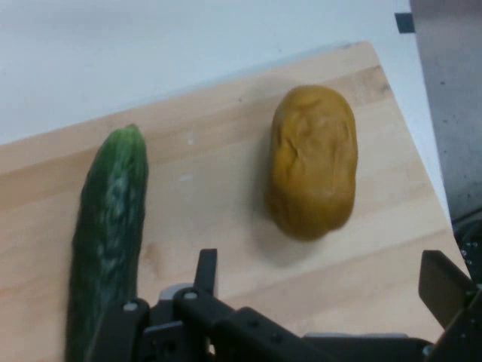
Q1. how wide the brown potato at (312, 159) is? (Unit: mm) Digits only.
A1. 50

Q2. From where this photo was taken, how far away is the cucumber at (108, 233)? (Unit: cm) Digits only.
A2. 25.2

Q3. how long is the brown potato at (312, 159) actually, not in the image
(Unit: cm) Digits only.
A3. 9.6

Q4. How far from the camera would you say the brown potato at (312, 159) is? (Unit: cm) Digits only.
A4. 25.8

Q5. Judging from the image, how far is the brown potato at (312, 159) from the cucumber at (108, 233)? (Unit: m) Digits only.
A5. 0.121

